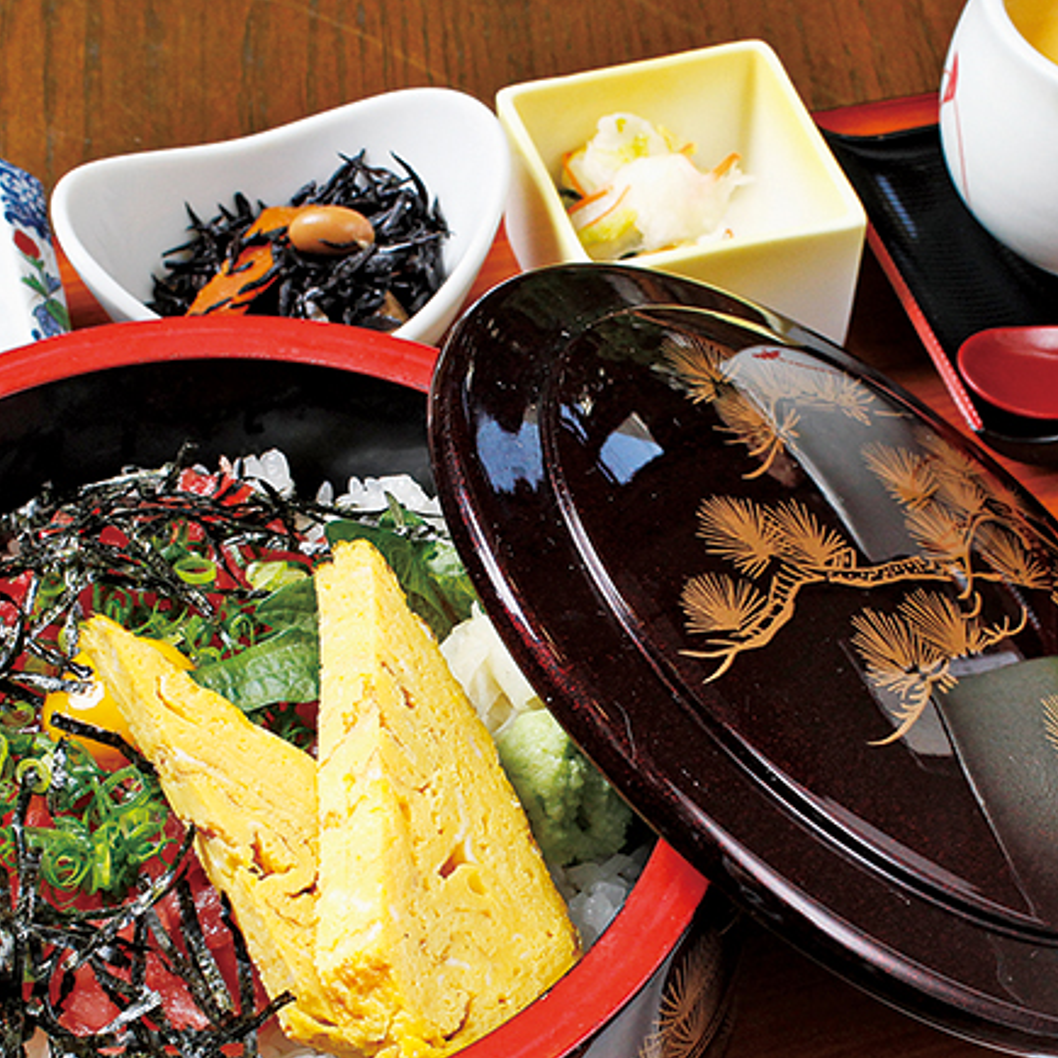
### In this image, is the rolled omelet slice at pixel (417, 840) narrower than 7 centimetres? Return JSON.
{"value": true}

### Please, the length of the rolled omelet slice at pixel (417, 840) in cm? Return JSON.
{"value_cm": 8}

### How do the rolled omelet slice at pixel (417, 840) and the black lacquer tray at pixel (1010, 290) compare, which is closer to the camera? Return JSON.
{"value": "rolled omelet slice"}

